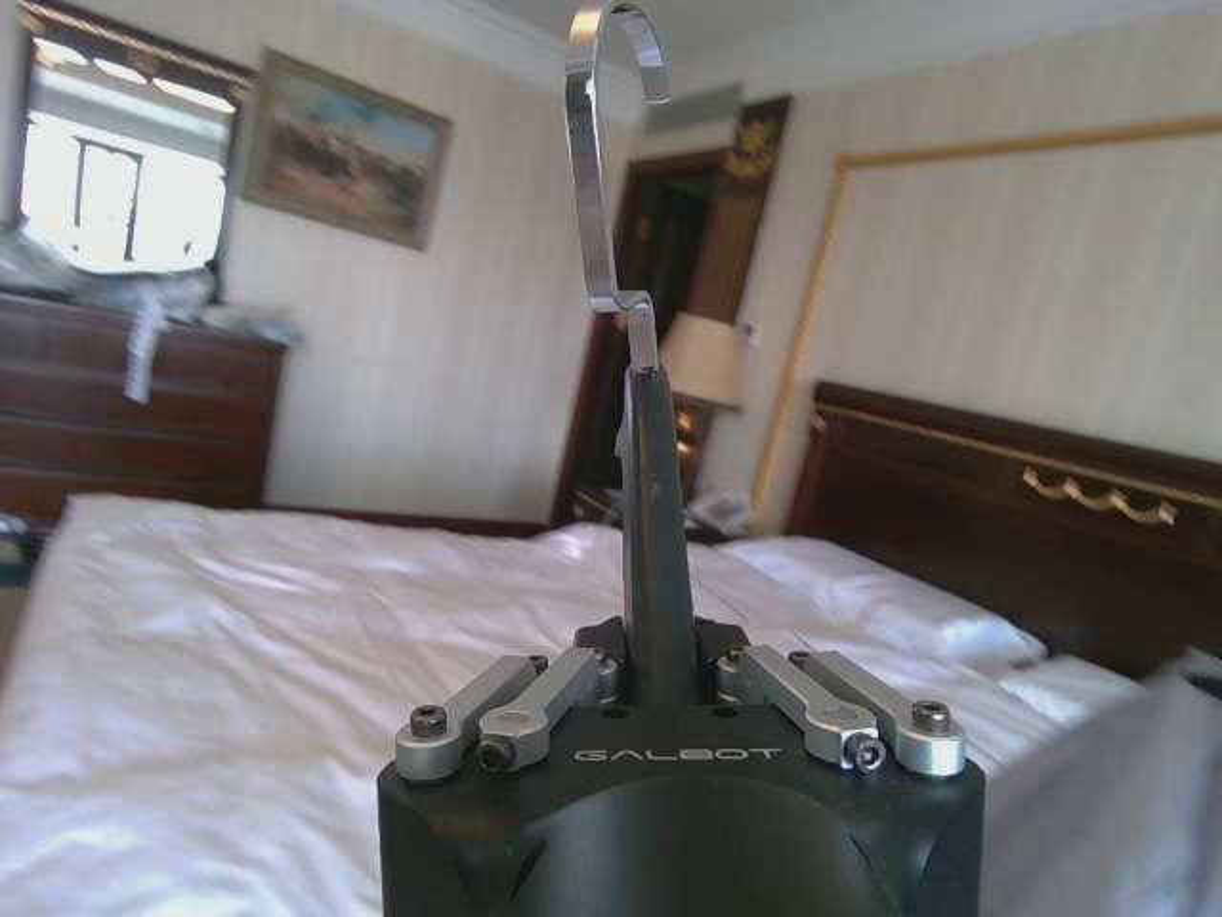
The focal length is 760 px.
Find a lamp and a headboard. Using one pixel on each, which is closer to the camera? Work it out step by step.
Lamp: pixel (701, 348), depth ~ 284.9 cm
Headboard: pixel (1079, 535), depth ~ 189.9 cm
Depths: 189.9 < 284.9
Closer: headboard
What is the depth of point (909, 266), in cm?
247.2
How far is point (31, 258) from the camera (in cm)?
254.9
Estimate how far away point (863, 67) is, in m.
2.715
